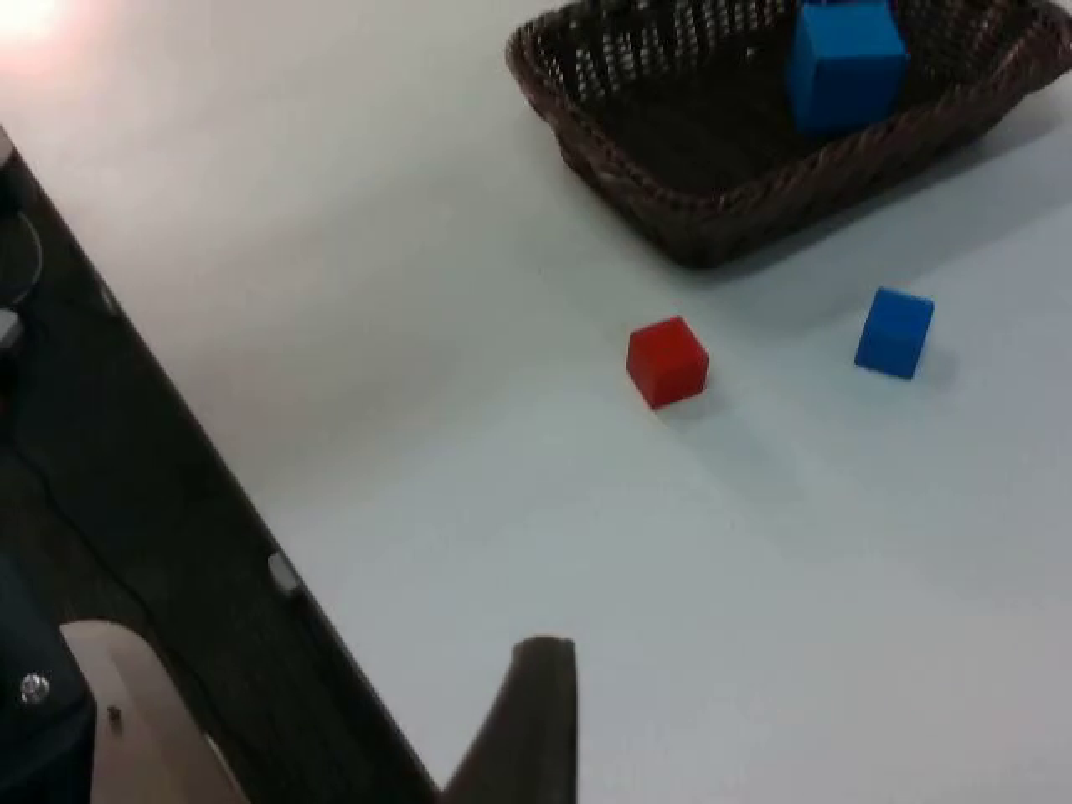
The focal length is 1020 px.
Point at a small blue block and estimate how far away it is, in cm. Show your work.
Pixel: (898, 319)
Endpoints: (882, 372), (906, 293)
Apparent span = sqrt((906 - 882)^2 + (372 - 293)^2) = 83 px
Physical span ≈ 3.9 cm
Depth = focal length * physical span / apparent span = 1020 * 3.9 / 83 = 47.9 cm
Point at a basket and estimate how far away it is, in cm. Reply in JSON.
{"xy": [660, 96], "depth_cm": 63.5}
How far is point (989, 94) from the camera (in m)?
0.544
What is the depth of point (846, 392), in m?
0.501
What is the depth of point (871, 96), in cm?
58.4
